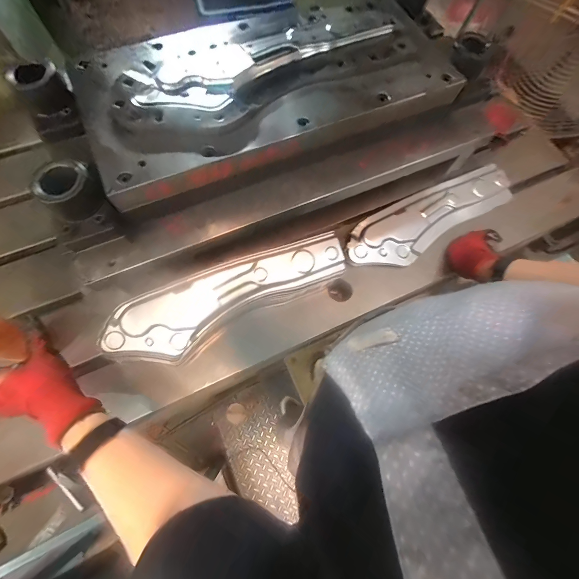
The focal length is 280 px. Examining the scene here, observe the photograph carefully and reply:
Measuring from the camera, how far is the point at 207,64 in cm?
44.9

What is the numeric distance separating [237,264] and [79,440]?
31.7 centimetres

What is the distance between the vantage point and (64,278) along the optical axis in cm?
60.2

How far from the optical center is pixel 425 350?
0.771 ft

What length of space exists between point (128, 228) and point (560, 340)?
521 mm

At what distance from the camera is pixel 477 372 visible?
0.198 meters

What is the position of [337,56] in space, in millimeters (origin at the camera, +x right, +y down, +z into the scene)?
(79, -392, 479)

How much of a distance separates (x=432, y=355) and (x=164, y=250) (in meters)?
0.415

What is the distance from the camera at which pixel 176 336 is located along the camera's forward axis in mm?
466

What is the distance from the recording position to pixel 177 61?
0.461 meters

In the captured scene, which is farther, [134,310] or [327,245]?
[327,245]

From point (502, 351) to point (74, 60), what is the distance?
152.2 cm

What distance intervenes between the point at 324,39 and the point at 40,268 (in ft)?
2.404

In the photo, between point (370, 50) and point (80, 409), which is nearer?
point (80, 409)

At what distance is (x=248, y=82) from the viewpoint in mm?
446

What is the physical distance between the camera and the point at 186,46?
1.569 ft

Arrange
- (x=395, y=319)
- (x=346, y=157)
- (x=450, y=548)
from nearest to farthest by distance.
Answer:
(x=450, y=548) < (x=395, y=319) < (x=346, y=157)

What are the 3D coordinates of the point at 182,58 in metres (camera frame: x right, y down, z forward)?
(-0.178, -0.383, 0.466)

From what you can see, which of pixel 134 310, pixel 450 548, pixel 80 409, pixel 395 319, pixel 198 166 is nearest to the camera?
pixel 450 548

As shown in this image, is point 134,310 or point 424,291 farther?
point 424,291

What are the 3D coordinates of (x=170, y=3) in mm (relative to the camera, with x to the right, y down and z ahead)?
(-466, -1113, 1095)

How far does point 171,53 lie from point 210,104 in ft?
0.485

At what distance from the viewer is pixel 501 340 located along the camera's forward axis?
215 millimetres
